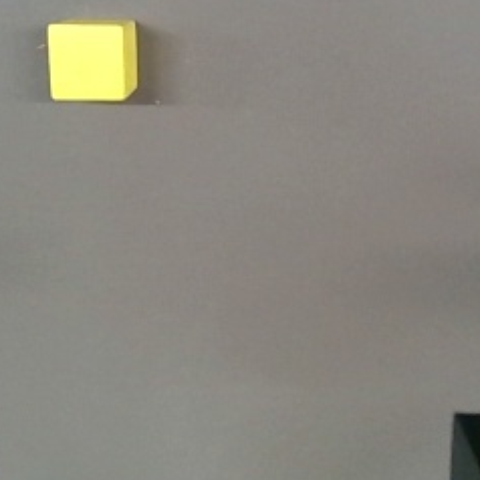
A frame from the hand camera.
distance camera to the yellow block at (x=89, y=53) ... 50.5 cm
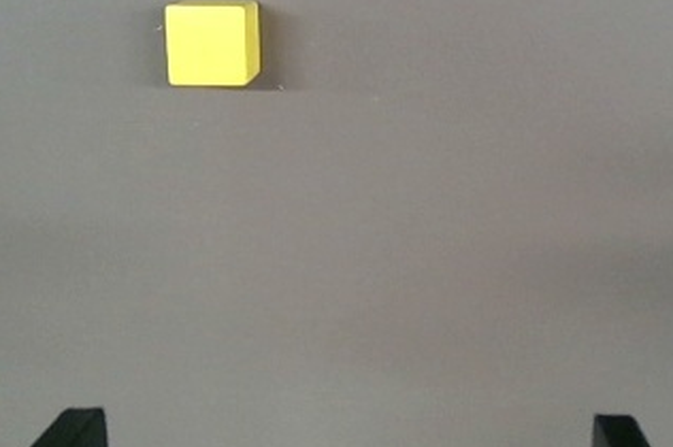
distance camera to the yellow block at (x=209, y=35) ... 50.5 cm
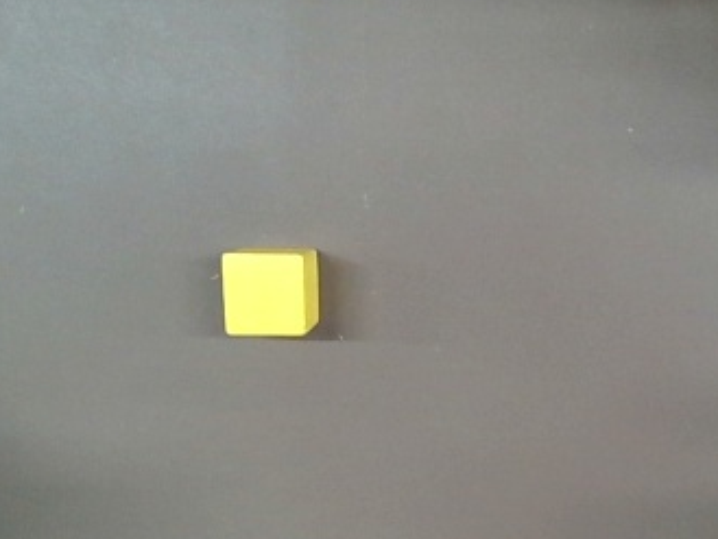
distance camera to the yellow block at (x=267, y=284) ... 50.5 cm
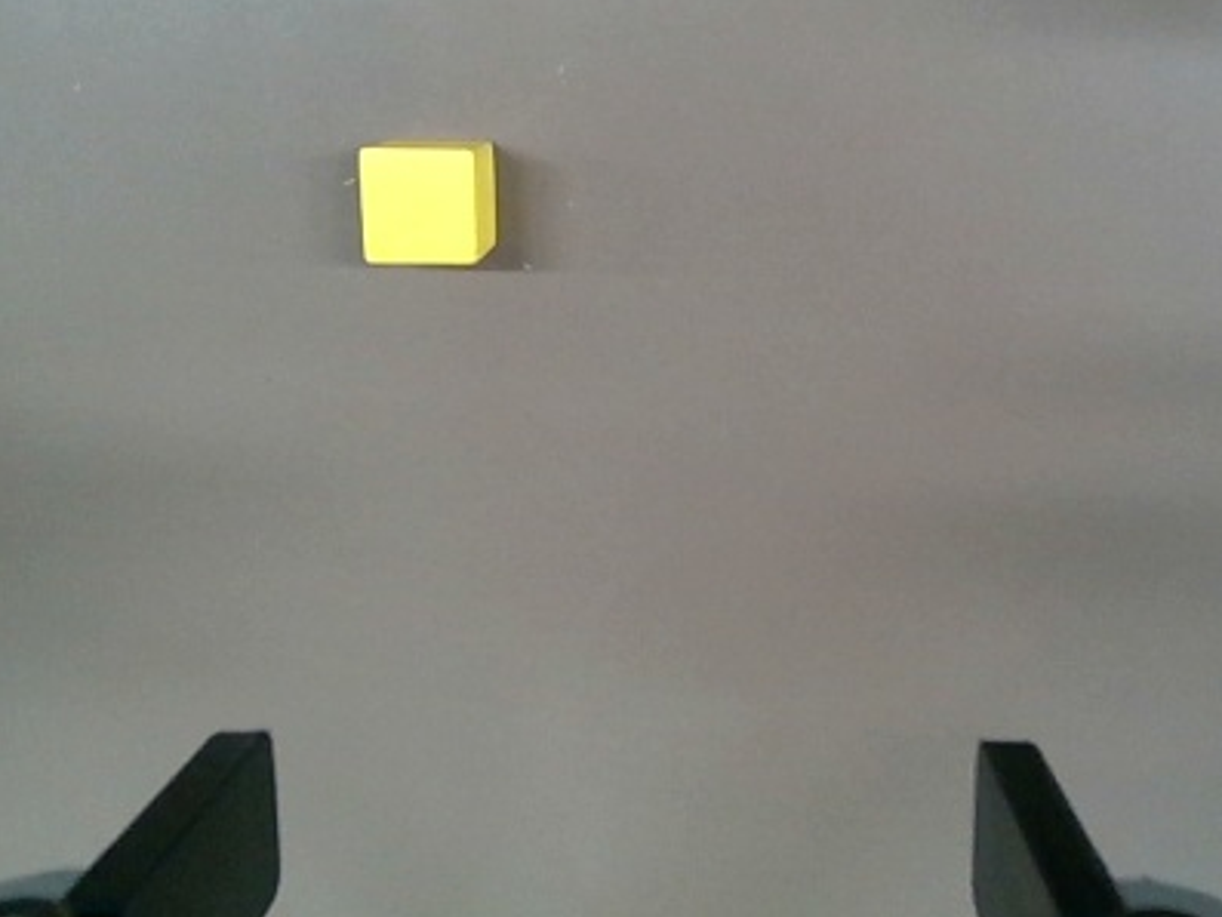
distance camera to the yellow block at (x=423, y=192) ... 50.4 cm
